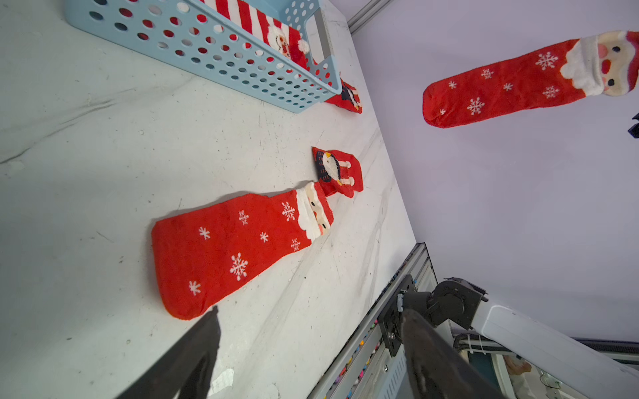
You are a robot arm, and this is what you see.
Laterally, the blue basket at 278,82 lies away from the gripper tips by 2 inches left.
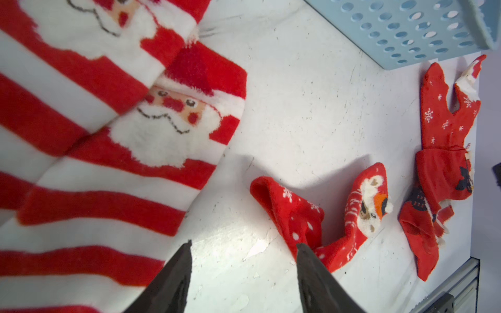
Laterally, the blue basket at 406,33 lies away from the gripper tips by 6 inches right.
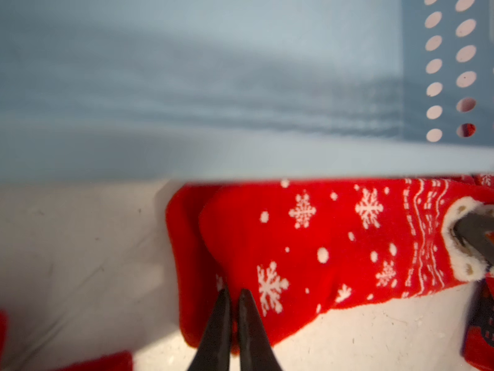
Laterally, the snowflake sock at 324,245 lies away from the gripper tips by 2 inches right.
